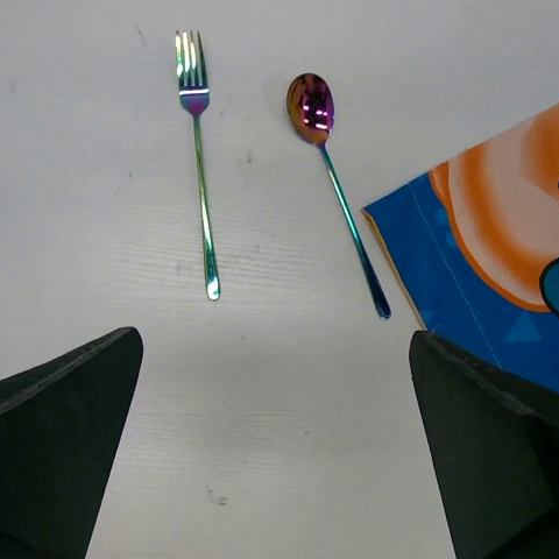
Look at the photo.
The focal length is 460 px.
If the fork seen at (192, 66) is tapped gently on its left side as the camera sees it, so it shifts a bit, are the iridescent spoon seen at (309, 96) and the fork seen at (192, 66) further apart or closer together afterwards?
closer together
Which side of the iridescent spoon seen at (309, 96), right or left in the camera view, faces away from the fork seen at (192, 66)?
right
